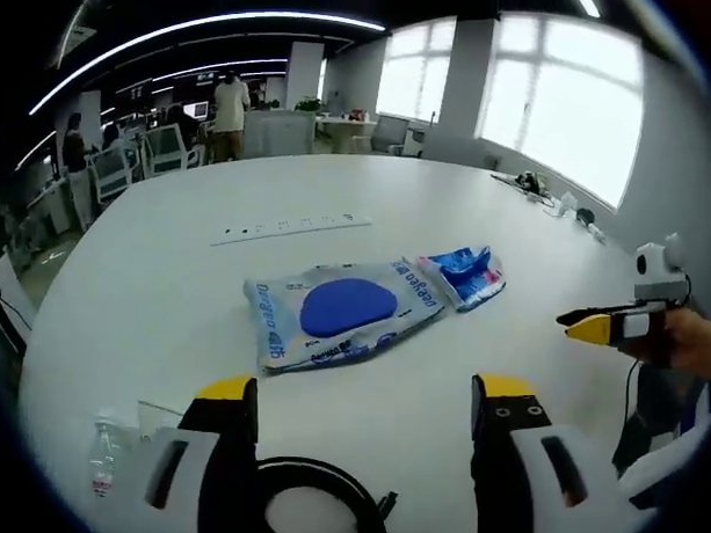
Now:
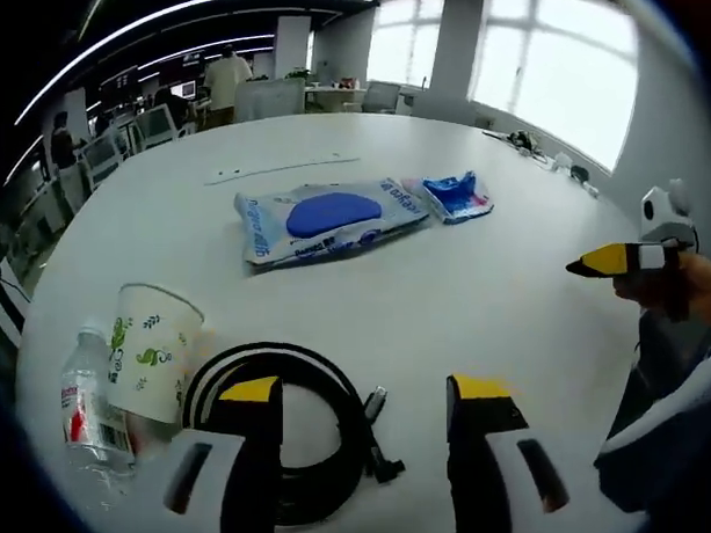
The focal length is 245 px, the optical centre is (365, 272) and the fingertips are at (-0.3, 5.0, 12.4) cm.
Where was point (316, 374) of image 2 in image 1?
[334, 482]
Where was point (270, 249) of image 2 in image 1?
[285, 349]
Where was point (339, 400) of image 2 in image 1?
[356, 503]
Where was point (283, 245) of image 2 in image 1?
[298, 345]
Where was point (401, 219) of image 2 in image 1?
[417, 316]
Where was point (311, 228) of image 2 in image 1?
[327, 329]
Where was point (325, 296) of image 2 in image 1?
[341, 405]
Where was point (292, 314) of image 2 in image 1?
[310, 424]
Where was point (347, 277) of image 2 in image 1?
[363, 383]
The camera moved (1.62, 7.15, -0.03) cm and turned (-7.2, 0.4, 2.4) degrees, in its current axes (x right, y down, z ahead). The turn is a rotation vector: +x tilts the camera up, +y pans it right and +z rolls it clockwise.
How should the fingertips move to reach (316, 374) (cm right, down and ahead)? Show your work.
Match in image 1: (334, 482)
Lens distortion: too large to triangulate
Depth: about 14.4 cm
Right of the camera: about -3.1 cm
Down from the camera: about 6.5 cm
Offset = (right, down, depth) - fingertips = (-3.1, 6.5, 14.4) - (-0.3, 5.0, 12.4) = (-2.8, 1.5, 2.0) cm
Between the fingers? no
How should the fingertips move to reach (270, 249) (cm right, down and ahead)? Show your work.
Match in image 1: (285, 349)
Lens distortion: too large to triangulate
Depth: about 22.0 cm
Right of the camera: about -8.9 cm
Down from the camera: about -2.1 cm
Offset = (right, down, depth) - fingertips = (-8.9, -2.1, 22.0) - (-0.3, 5.0, 12.4) = (-8.6, -7.1, 9.6) cm
Between the fingers? no
